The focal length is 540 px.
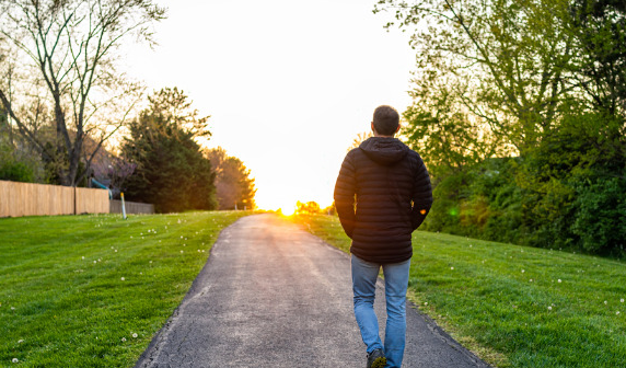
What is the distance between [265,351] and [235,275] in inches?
173

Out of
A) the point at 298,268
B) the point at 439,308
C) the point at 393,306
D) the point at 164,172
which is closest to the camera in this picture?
the point at 393,306

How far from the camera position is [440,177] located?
3033 centimetres

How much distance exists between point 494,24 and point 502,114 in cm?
345

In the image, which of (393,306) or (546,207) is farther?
(546,207)

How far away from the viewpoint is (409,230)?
4445mm

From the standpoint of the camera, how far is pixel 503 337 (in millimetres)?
5605

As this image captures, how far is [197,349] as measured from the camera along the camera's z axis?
17.8 feet

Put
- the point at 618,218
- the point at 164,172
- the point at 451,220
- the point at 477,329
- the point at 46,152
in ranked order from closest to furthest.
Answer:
the point at 477,329 → the point at 618,218 → the point at 451,220 → the point at 46,152 → the point at 164,172

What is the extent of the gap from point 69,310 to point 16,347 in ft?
5.08

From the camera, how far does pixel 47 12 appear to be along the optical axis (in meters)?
33.2

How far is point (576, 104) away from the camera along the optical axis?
17.6m

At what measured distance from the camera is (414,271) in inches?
396

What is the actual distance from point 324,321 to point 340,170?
8.99ft

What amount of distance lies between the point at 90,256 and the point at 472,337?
1081 cm

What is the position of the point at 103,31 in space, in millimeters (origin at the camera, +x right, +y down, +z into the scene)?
(-13101, -9548, 34985)

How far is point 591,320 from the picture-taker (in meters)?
6.30

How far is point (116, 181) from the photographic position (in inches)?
2206

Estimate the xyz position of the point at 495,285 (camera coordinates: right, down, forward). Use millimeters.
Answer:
(2935, 1630, 8396)

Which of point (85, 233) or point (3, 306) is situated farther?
point (85, 233)

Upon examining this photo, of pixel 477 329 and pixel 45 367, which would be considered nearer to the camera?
pixel 45 367

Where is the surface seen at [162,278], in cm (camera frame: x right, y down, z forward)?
(-255, 162, 922)

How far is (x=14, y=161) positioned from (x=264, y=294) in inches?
1273
